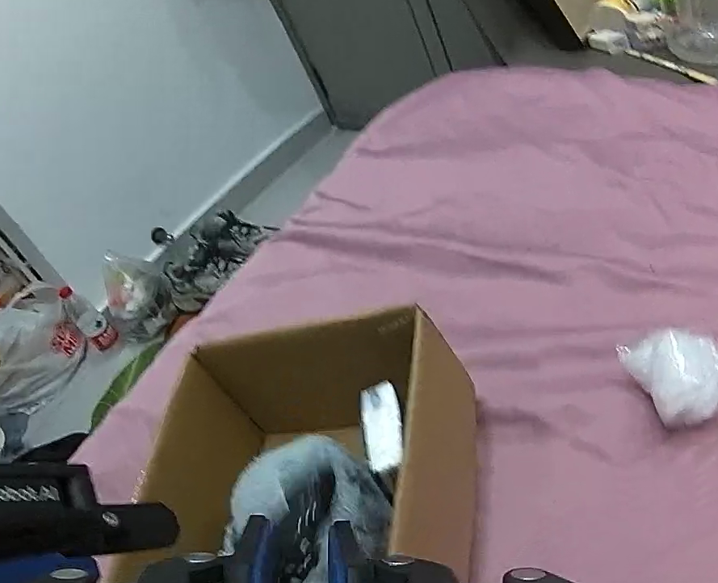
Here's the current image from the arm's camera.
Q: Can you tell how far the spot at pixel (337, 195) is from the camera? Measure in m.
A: 0.612
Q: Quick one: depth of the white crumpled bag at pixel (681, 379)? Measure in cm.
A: 28.2
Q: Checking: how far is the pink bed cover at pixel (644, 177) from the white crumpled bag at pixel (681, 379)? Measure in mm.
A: 238
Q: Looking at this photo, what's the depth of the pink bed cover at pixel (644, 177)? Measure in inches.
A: 18.1
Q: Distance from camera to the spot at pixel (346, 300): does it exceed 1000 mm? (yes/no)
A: No
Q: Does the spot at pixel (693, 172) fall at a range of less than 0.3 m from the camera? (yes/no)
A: No
